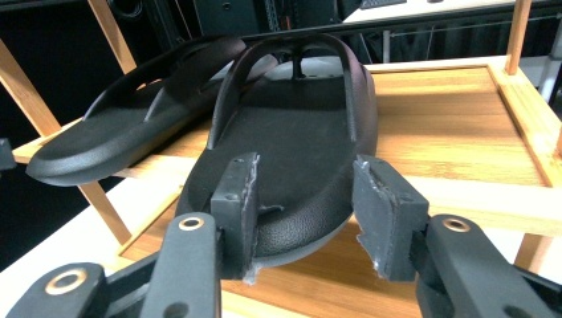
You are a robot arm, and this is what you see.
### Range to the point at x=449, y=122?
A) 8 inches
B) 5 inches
A

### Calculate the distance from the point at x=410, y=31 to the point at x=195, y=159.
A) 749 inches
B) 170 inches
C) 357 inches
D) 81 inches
D

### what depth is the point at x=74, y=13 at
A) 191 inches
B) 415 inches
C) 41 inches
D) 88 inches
C

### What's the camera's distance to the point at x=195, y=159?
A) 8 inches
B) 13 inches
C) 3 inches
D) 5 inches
A

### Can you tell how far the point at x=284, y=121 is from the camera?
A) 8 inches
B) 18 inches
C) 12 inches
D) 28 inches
A

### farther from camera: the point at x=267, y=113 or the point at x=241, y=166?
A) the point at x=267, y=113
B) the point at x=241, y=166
A

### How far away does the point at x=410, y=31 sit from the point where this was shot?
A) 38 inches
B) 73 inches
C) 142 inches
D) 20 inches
B

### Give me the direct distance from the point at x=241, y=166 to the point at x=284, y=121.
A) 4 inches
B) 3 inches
A

